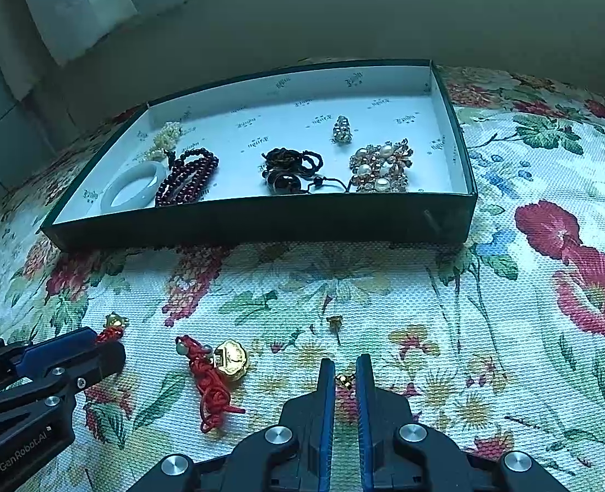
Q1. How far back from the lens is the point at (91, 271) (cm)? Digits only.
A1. 23

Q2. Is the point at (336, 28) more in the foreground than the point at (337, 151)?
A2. nope

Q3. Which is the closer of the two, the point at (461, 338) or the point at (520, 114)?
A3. point at (461, 338)

